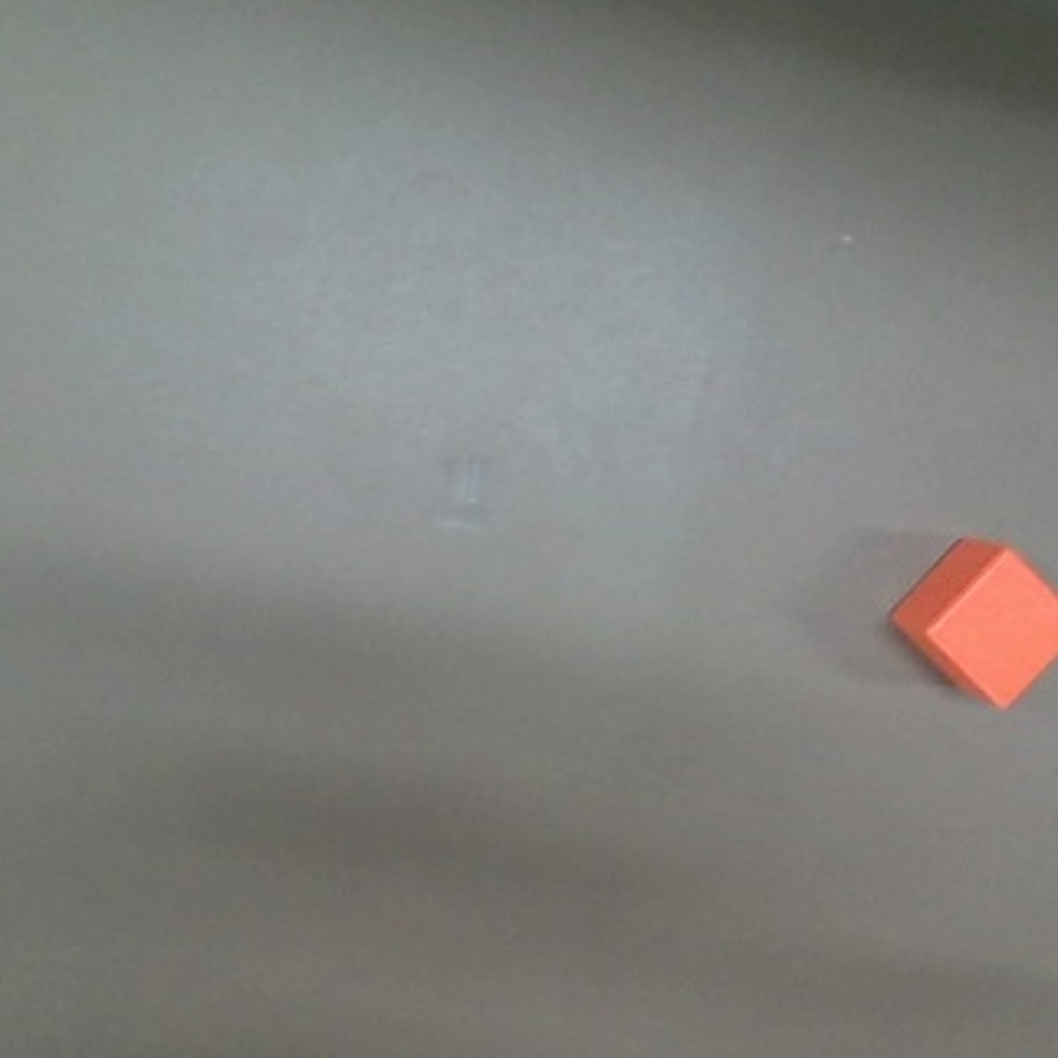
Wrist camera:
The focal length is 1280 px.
**Question:** Want the orange cube at (977, 616) closer to the image centre? Push it from which side, left or right?
**Answer:** Right

**Question:** Which side should I shove the orange cube at (977, 616) from, right or left, so it slides out of the frame across the more distant side edge?
**Answer:** Right

